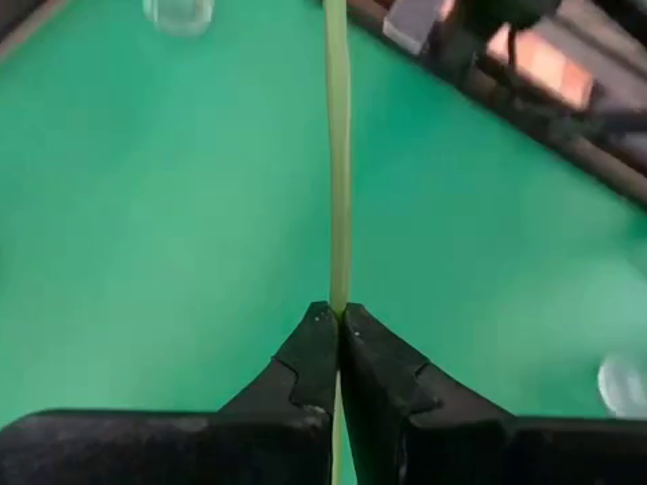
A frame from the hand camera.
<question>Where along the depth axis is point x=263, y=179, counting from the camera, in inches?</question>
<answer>15in</answer>
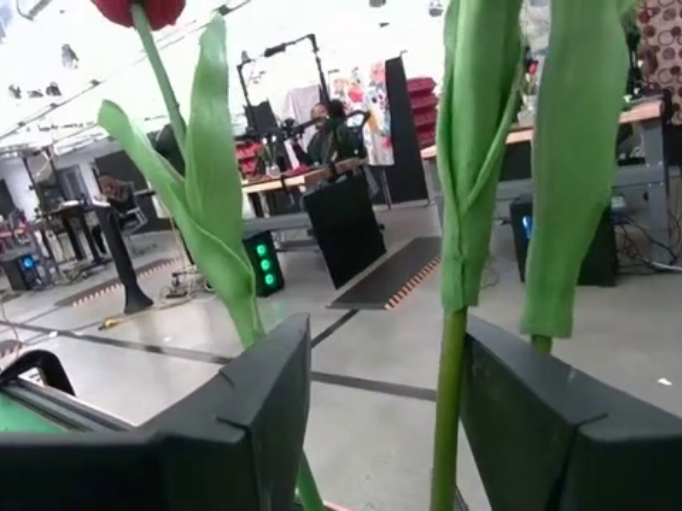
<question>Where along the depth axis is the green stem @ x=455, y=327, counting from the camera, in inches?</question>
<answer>4in</answer>
